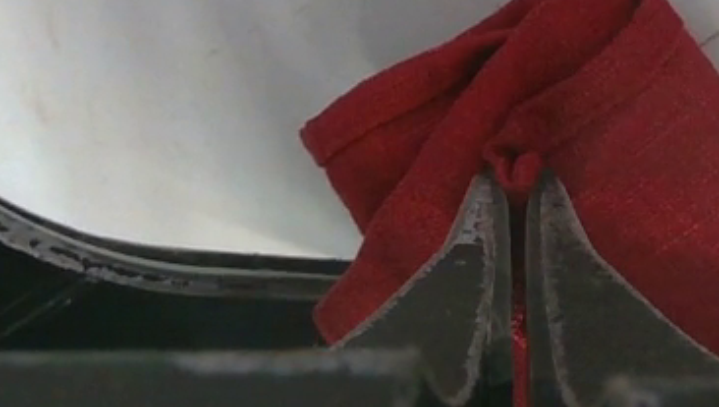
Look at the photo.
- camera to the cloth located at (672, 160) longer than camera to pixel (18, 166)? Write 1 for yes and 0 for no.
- 0
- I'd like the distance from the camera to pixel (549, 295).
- approximately 9.3 cm
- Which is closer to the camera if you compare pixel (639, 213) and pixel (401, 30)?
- pixel (639, 213)
